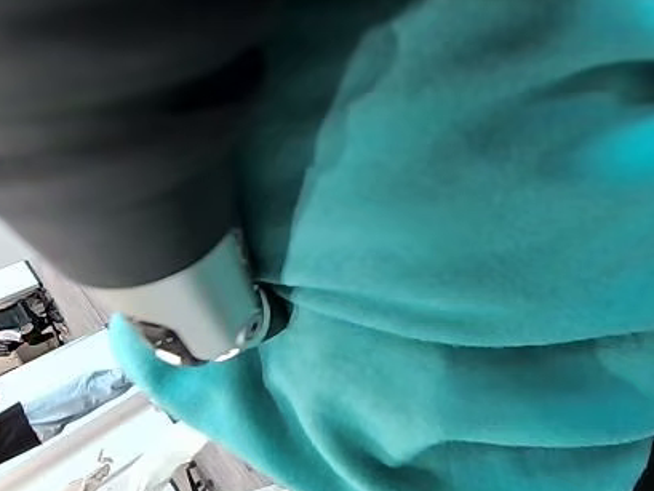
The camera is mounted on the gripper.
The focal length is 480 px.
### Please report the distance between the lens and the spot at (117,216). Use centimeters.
About 7.6 cm.

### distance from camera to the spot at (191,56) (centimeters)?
About 6.3 cm.

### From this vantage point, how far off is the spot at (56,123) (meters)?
About 0.064 m.

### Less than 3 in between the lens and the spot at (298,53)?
No.

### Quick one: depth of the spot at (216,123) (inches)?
About 2.9 in.

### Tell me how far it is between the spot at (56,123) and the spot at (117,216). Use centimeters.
About 1.7 cm.

